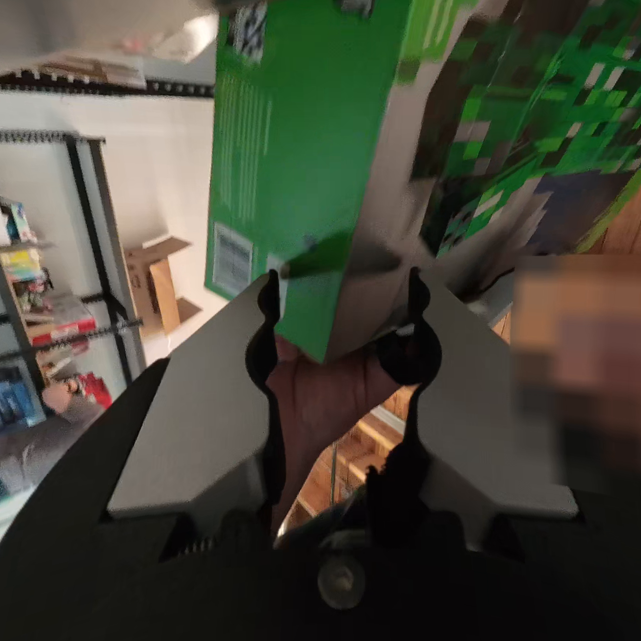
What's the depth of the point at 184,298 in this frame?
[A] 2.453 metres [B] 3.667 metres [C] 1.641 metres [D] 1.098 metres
[B] 3.667 metres
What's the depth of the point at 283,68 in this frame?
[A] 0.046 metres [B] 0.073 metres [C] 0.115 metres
[C] 0.115 metres
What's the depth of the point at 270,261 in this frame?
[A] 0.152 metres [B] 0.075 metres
[A] 0.152 metres
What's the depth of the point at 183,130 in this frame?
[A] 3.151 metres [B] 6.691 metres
[A] 3.151 metres
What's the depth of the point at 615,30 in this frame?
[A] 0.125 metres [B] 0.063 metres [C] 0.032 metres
[A] 0.125 metres
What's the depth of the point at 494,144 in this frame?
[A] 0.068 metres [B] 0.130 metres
[B] 0.130 metres
